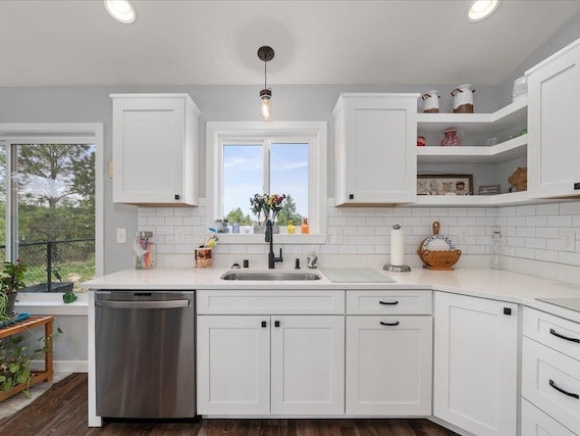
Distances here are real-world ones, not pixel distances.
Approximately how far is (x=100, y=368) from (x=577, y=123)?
2941 millimetres

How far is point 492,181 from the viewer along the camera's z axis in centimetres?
247

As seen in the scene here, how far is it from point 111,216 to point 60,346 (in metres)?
1.18

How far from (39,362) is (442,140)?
3.82 metres

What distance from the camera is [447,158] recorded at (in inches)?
91.7

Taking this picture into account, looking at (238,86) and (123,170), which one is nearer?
(123,170)

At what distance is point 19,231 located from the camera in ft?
7.98

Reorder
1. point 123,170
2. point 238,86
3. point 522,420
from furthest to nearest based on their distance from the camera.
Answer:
1. point 238,86
2. point 123,170
3. point 522,420

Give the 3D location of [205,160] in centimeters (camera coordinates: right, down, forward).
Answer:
(-72, -49, 240)

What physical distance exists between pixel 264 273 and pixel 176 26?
1.90 metres

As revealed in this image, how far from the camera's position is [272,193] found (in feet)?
8.40

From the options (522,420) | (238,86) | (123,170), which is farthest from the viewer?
(238,86)

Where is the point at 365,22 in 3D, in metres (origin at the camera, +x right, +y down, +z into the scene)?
(0.52, -1.34, 1.98)

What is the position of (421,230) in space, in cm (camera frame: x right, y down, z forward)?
(111, 10, 245)

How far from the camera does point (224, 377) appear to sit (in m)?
1.75

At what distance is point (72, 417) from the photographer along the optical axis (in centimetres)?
183

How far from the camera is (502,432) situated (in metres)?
1.55

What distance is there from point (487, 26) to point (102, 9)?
2.60 meters

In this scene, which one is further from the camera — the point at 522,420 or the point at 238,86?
the point at 238,86

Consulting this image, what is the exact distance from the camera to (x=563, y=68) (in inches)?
59.2

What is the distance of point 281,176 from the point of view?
2563 mm

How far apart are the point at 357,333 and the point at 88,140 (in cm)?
267

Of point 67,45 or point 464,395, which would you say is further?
point 67,45
